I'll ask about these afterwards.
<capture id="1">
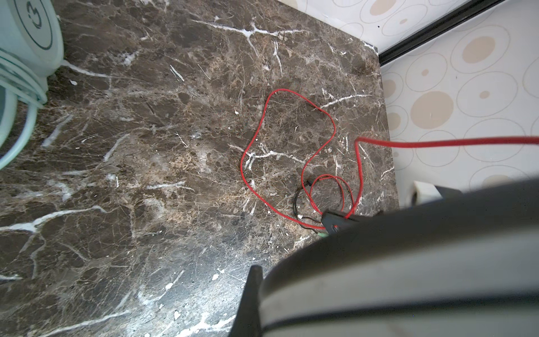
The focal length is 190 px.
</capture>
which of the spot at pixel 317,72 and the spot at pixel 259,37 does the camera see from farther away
The spot at pixel 317,72
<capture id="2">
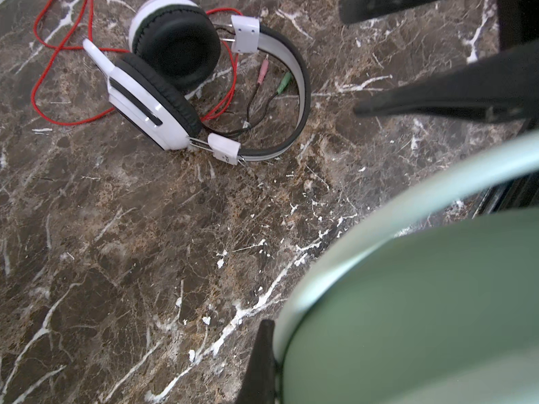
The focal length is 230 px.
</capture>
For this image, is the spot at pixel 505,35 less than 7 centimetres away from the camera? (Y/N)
N
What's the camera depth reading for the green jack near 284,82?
Roughly 31.7 centimetres
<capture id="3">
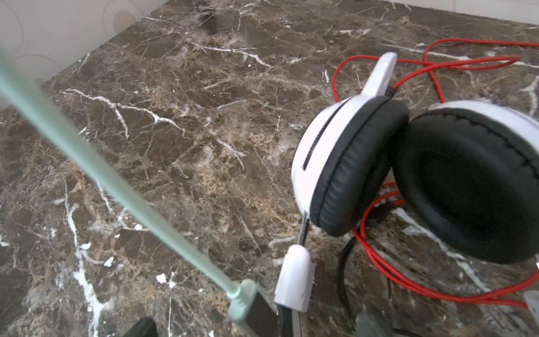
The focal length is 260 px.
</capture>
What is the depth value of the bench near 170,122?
Roughly 34.9 centimetres
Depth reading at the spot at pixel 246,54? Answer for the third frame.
Roughly 41.1 centimetres
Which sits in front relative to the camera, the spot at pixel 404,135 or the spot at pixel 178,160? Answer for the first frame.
The spot at pixel 178,160
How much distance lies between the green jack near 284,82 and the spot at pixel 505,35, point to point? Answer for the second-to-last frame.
Roughly 24.1 centimetres
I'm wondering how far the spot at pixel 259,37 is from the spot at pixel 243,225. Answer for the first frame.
Roughly 33.7 centimetres
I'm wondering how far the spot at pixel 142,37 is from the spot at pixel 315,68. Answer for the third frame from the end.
Roughly 34.9 centimetres
